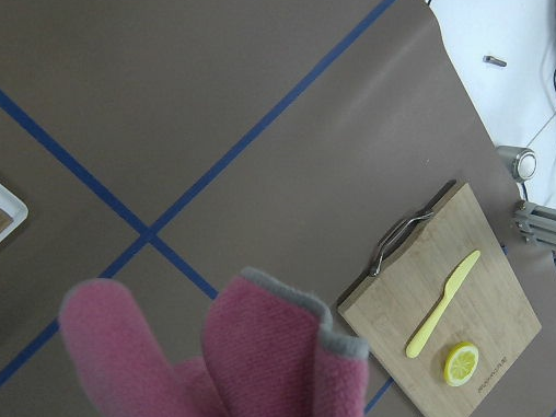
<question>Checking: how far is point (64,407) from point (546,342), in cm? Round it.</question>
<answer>75</answer>
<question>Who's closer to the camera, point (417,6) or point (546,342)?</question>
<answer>point (417,6)</answer>
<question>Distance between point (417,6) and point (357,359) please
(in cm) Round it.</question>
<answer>52</answer>
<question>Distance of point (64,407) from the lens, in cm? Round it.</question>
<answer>50</answer>
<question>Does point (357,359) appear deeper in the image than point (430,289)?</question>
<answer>No</answer>
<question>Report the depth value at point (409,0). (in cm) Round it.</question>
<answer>57</answer>
